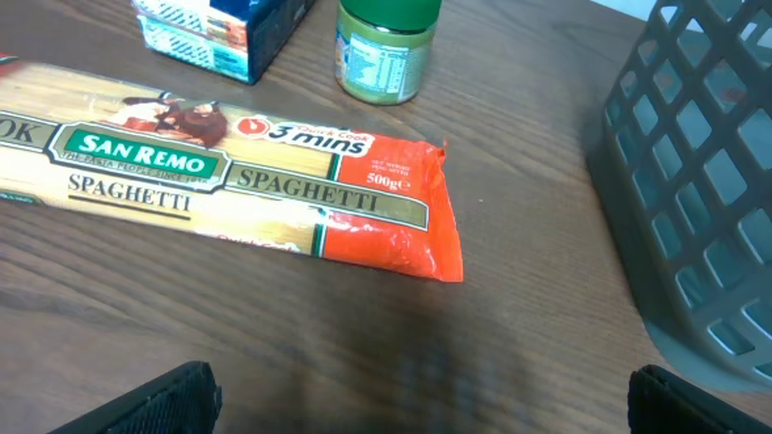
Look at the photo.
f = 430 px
**Where does the green-lidded jar sit laterally compared with the fingertips (m)?**
About 0.023 m left.

**Suppose you drive the end effector forward by 0.4 m. Would you still come up short of the green-lidded jar?**
no

